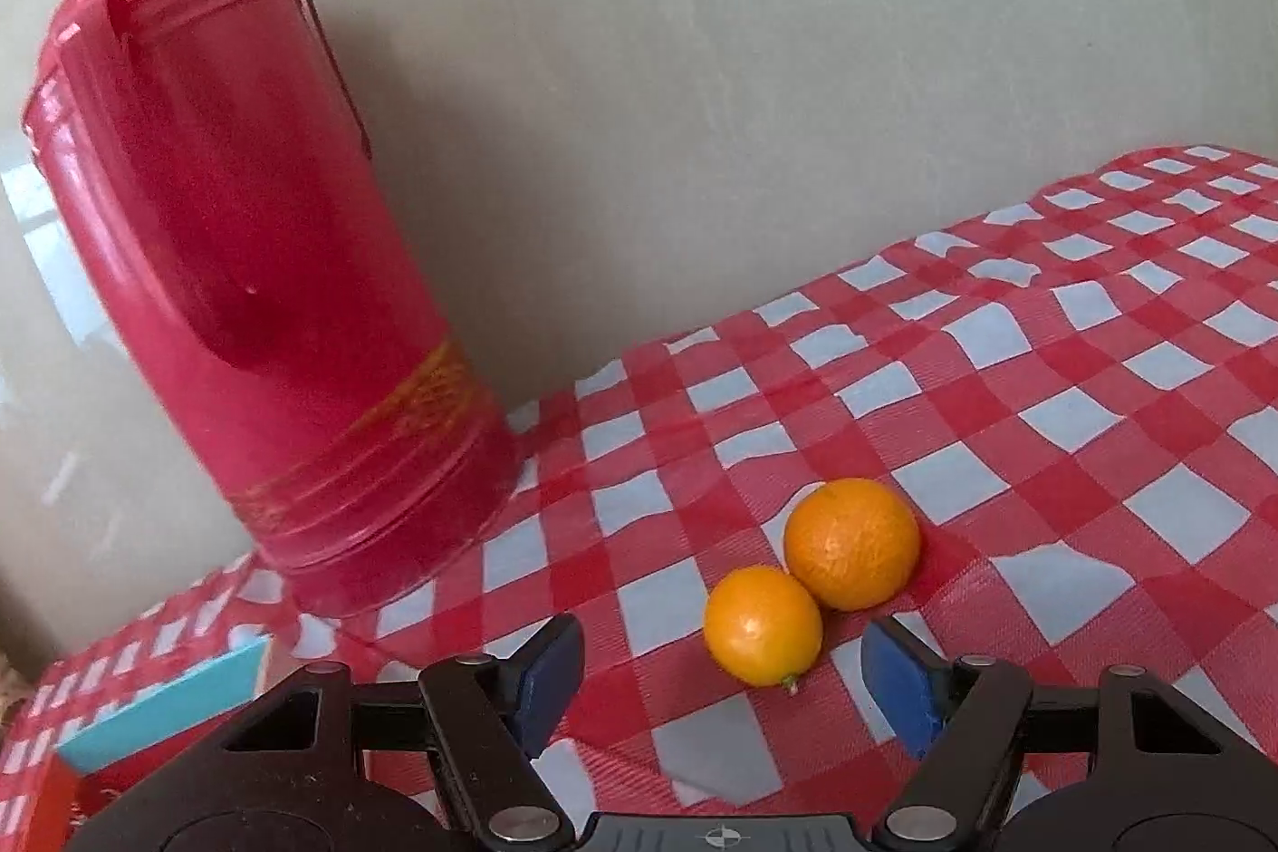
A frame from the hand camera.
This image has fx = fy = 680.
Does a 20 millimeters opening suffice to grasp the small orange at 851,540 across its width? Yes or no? no
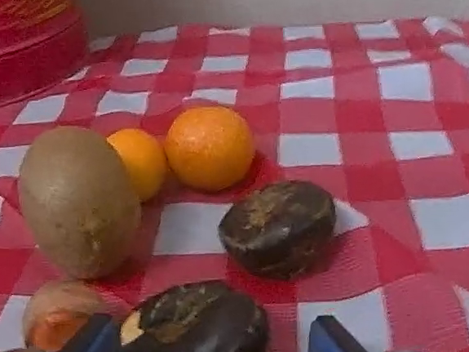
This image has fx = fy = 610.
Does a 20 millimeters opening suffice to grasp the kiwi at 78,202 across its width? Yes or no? no
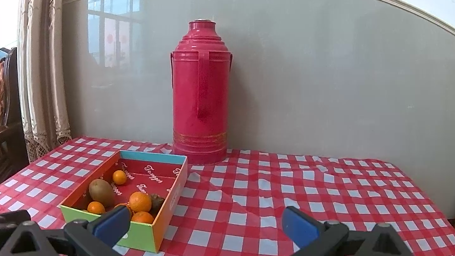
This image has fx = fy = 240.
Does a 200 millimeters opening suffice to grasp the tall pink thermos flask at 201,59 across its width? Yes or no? yes
